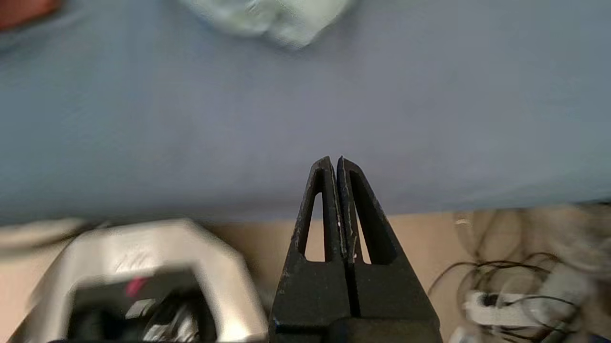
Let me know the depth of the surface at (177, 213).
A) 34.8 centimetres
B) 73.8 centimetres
A) 34.8 centimetres

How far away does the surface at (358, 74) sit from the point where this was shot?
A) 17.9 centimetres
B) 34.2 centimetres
B) 34.2 centimetres

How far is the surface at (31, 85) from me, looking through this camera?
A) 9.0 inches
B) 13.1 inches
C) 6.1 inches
B) 13.1 inches

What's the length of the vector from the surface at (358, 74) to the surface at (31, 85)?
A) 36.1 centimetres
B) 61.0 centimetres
A) 36.1 centimetres

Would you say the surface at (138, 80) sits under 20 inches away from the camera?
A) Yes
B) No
A) Yes

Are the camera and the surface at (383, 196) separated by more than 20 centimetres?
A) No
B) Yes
B) Yes

